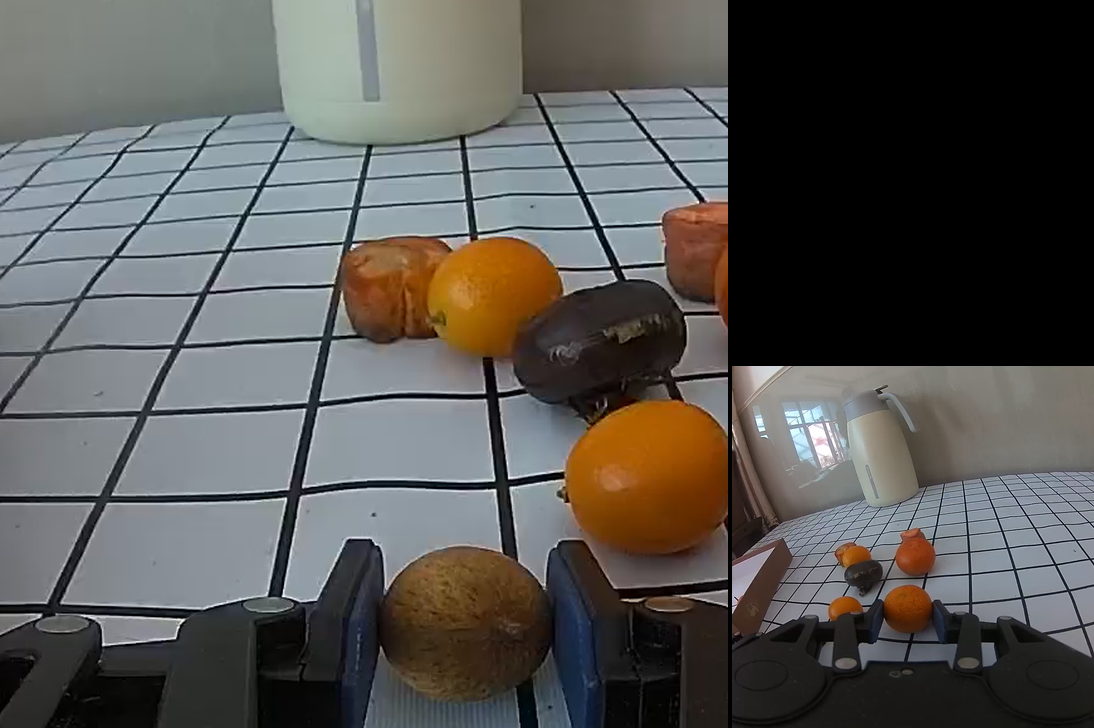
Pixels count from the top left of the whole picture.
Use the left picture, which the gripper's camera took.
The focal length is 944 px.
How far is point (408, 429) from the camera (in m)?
0.232
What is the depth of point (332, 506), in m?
0.204
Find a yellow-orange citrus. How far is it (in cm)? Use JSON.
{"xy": [494, 296], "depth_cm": 24.7}
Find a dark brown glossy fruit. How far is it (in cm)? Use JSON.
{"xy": [601, 339], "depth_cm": 21.5}
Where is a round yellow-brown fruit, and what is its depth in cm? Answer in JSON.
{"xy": [465, 623], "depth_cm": 13.1}
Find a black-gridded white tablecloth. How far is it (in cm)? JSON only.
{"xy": [217, 403], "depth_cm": 24.7}
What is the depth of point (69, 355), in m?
0.276
